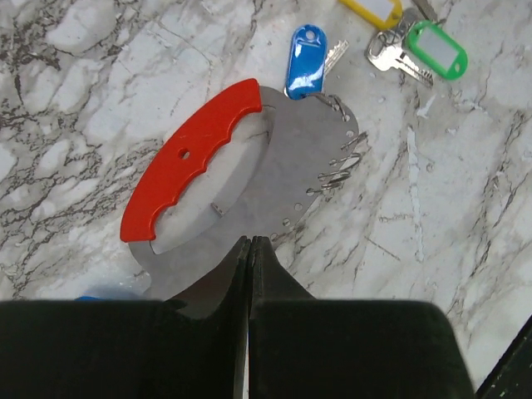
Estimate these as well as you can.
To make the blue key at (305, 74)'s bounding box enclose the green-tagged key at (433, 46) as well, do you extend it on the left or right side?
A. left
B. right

B

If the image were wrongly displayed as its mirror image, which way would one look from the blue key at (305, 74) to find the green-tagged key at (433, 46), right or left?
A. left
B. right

A

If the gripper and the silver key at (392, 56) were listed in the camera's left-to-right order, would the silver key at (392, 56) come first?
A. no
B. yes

A

